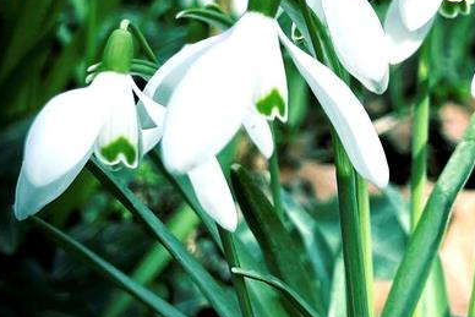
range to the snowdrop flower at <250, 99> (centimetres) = 14.2
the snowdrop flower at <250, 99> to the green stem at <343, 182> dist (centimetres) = 2.2
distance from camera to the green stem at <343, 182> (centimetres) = 16.0
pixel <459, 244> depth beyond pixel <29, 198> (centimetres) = 9.3
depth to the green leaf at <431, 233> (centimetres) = 17.3
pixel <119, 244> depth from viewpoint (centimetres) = 21.8
